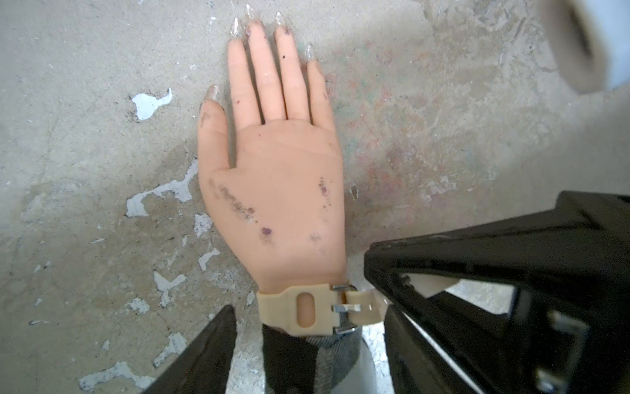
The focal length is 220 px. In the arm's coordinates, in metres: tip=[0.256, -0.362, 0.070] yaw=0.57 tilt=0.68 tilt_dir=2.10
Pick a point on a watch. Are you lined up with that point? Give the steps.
Watch: pixel (307, 309)
Going straight down, the gripper lands at: (312, 313)
Offset right in the picture ≈ -0.003 m
Offset up in the picture ≈ 0.002 m
Picture right, in the arm's axes = (cos(yaw), sin(yaw)) = (cos(0.57), sin(0.57)) = (0.842, 0.540)
Picture up, in the arm's axes = (-sin(yaw), cos(yaw)) = (-0.540, 0.842)
Move = offset right × picture right + offset up × picture up = -0.003 × (0.842, 0.540) + 0.002 × (-0.540, 0.842) = (-0.004, 0.000) m
Goal = tip + move = (0.256, -0.362) + (-0.004, 0.000) = (0.252, -0.362) m
Length of the move = √((-0.004)² + 0.000²) = 0.004 m
Lined up (within 0.02 m)? 0.004 < 0.02, so yes
